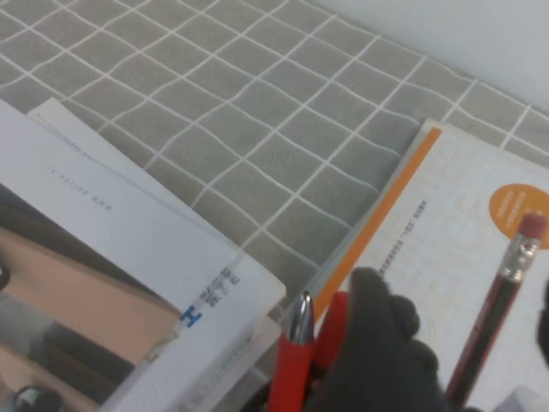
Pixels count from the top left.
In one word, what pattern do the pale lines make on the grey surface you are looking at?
Grid
What is the distance between the camera and the red pen seen at x=292, y=365? I need it in inches. No need to be exact. Number only.
7
What depth would a depth sensor at the camera report for the point at x=63, y=194? I need it in inches. No need to be exact. Number only.
12
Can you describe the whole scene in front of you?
I see white books or booklets lying on a grey covering crossed by pale lines, with a plain white area beyond it. Near the bottom there is a red pen-like item with a shiny silvery end, and a dark pencil with a pinkish eraser end is to the right. Blurry dark shapes and tan flat pieces fill parts of the near edge of the view.
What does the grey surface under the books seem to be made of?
Fabric, possibly quilted
